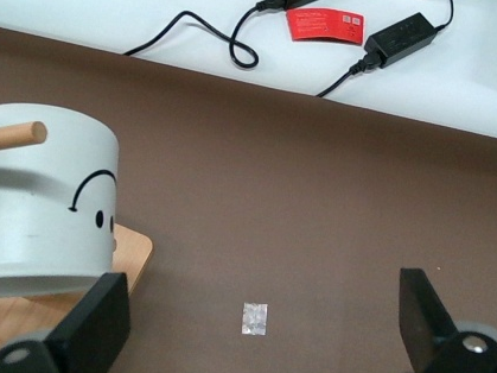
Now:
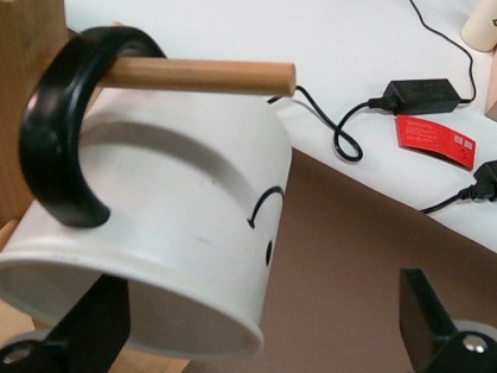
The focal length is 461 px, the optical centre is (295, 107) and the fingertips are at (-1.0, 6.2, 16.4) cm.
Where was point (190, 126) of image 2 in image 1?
[5, 159]
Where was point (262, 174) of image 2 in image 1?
[76, 170]
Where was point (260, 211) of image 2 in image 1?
[80, 196]
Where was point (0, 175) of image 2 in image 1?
out of view
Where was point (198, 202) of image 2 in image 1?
[23, 212]
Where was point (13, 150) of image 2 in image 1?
out of view
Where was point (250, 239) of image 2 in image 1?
[75, 219]
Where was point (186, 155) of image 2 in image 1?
[6, 182]
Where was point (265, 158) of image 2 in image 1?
[76, 158]
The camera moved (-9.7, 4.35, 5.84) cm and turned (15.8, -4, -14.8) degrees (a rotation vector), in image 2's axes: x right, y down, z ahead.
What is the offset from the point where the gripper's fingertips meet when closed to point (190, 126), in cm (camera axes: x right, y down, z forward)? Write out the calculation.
In image 1: (5, 159)
Lens distortion: small
Without the rotation = (5, 159) rotated by (-15.8, 4, 14.8) degrees = (16, 214)
Shift in x = 16 - 190 = -174 px
Pixels from centre = 16 - 295 = -279 px
Depth = (focal length * move right - pixels from centre * move ahead) / shift = (461 * (-9.7) - (-279) * 5.84) / (-174) = (-4471.7 - (-1629.36)) / (-174) = -2842.34 / (-174) = 16.3 cm
Right of the camera = (x - centre x) * depth / focal length = (190 - 295) * 16.3 / 461 = -3.7 cm
Down from the camera = (y - centre y) * depth / focal length = (126 - 107) * 16.3 / 461 = 0.7 cm
Offset = (right, down, depth) - fingertips = (-3.7, 0.7, 16.3) - (-1.0, 6.2, 16.4) = (-2.7, -5.5, -0.1) cm
Would closing now pinch that exact spot? no
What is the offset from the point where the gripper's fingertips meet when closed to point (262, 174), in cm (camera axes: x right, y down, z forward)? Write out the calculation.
In image 1: (76, 170)
Lens distortion: small
Without the rotation = (76, 170) rotated by (-15.8, 4, 14.8) degrees = (77, 244)
Shift in x = 77 - 262 = -185 px
Pixels from centre = 77 - 295 = -218 px
Depth = (focal length * move right - pixels from centre * move ahead) / shift = (461 * (-9.7) - (-218) * 5.84) / (-185) = (-4471.7 - (-1273.12)) / (-185) = -3198.58 / (-185) = 17.3 cm
Right of the camera = (x - centre x) * depth / focal length = (262 - 295) * 17.3 / 461 = -1.2 cm
Down from the camera = (y - centre y) * depth / focal length = (174 - 107) * 17.3 / 461 = 2.5 cm
Offset = (right, down, depth) - fingertips = (-1.2, 2.5, 17.3) - (-1.0, 6.2, 16.4) = (-0.2, -3.7, 0.9) cm
Would closing now pinch that exact spot? no
